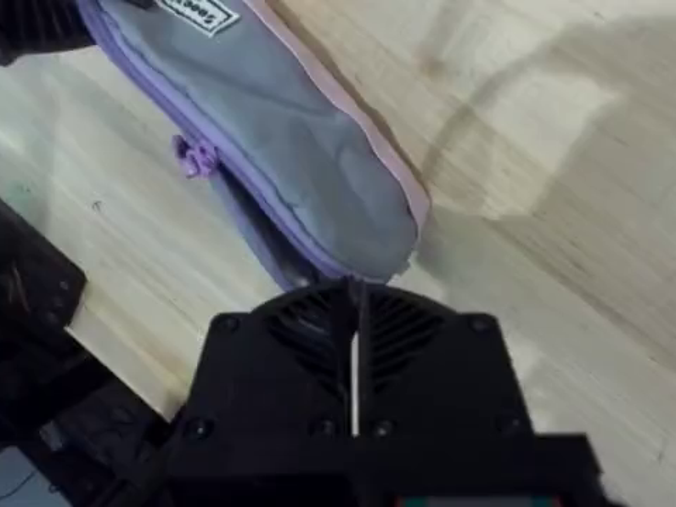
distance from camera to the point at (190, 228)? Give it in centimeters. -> It's roughly 37.5 centimeters from the lens.
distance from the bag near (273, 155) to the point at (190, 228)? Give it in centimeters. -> About 16.9 centimeters.
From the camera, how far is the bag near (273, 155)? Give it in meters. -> The camera is 0.227 meters from the bag near (273, 155).
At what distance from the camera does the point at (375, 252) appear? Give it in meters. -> It's 0.242 meters away.
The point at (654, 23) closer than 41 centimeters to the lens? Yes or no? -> yes
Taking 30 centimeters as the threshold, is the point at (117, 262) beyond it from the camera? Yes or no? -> yes
